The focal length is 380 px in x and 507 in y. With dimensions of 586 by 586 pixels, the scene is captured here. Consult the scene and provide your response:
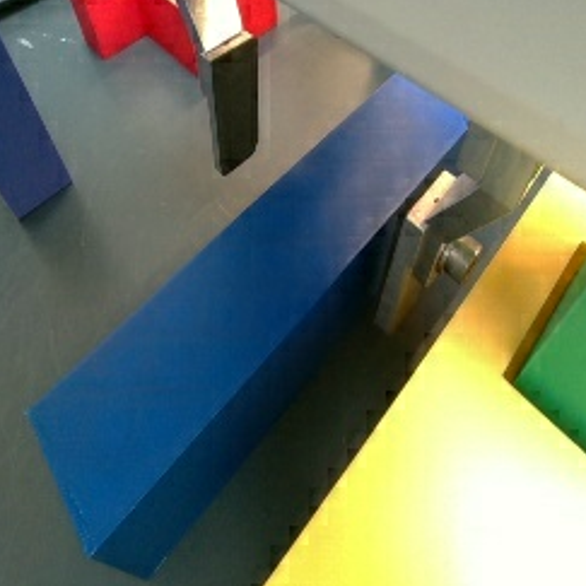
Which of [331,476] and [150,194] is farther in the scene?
[150,194]

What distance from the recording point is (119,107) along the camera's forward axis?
8.70 inches

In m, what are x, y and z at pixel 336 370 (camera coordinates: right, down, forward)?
(0.016, 0.022, 0.141)

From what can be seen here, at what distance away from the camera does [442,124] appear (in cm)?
14.5

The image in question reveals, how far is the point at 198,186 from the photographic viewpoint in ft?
0.616

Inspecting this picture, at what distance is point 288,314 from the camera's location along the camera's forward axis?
4.28 inches

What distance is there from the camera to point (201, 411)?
0.097 meters

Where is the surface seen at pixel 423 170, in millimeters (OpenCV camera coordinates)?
(46, -33, 135)

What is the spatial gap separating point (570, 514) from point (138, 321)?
0.347 feet

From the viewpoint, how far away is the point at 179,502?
0.104 m

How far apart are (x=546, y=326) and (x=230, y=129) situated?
11.6 cm

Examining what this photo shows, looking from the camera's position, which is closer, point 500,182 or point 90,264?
point 500,182

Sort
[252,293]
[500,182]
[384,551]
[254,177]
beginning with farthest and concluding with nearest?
1. [254,177]
2. [252,293]
3. [500,182]
4. [384,551]

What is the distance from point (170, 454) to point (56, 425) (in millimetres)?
32

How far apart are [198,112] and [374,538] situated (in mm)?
197

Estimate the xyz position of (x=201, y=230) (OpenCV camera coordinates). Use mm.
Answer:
(-43, -22, 175)

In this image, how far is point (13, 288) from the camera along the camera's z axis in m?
0.163

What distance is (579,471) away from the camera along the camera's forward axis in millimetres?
72

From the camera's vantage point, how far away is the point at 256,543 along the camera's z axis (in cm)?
11.6

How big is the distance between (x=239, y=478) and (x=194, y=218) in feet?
0.313

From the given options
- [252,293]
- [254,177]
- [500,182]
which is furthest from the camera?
[254,177]

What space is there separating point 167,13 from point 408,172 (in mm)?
171

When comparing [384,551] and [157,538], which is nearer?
[384,551]
